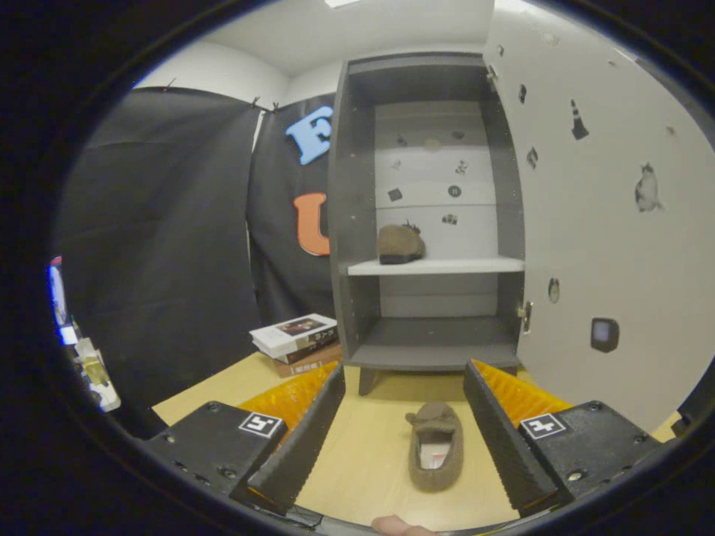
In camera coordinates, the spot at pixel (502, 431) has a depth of 6.0 centimetres.
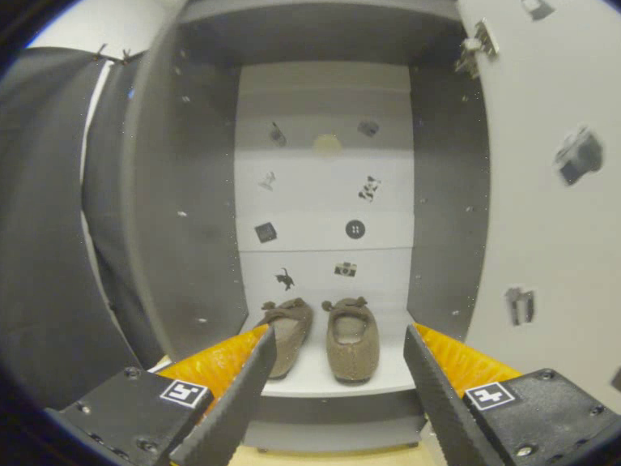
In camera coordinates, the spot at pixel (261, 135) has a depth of 49.2 centimetres.
